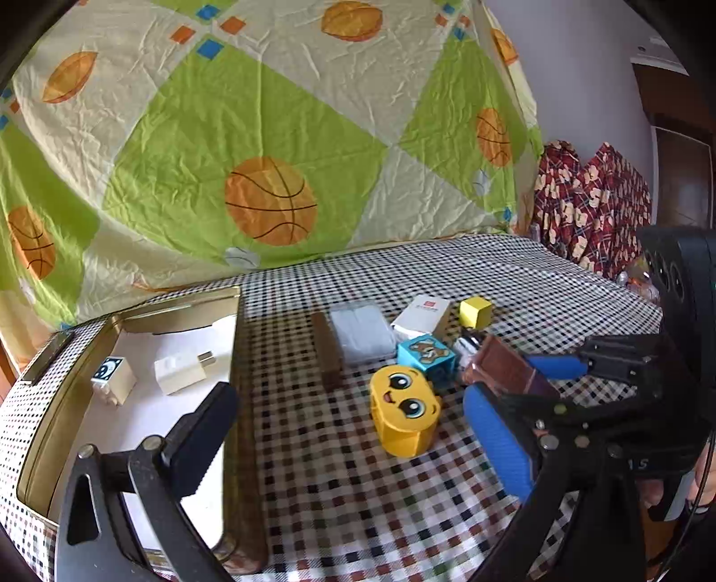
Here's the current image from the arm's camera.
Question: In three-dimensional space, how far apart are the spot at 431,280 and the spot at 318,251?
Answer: About 21.2cm.

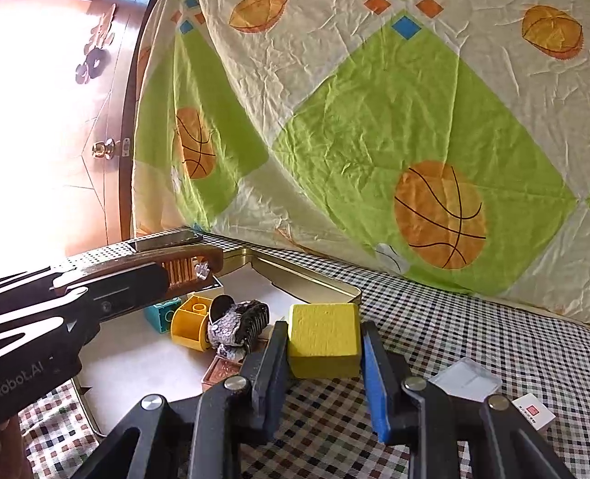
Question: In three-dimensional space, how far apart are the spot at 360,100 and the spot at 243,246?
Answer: About 35.5cm.

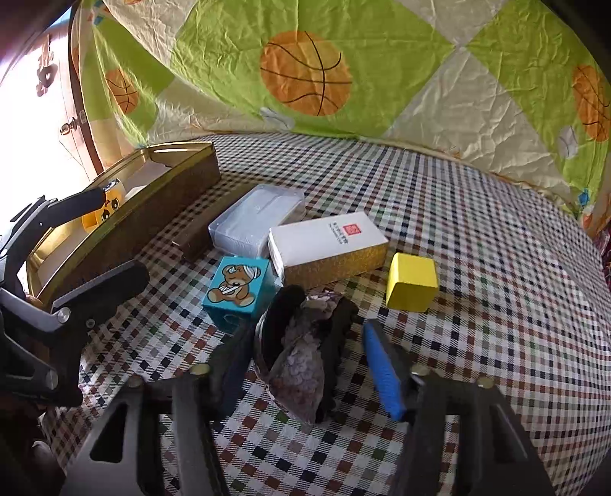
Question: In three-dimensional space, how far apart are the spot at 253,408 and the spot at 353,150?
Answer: About 35.5cm.

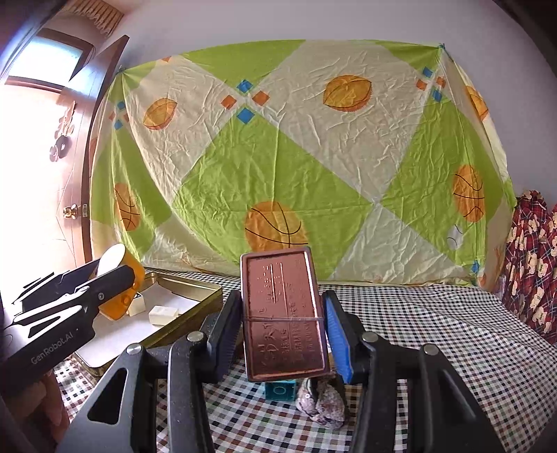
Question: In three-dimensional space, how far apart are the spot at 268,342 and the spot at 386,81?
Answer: About 64.4cm.

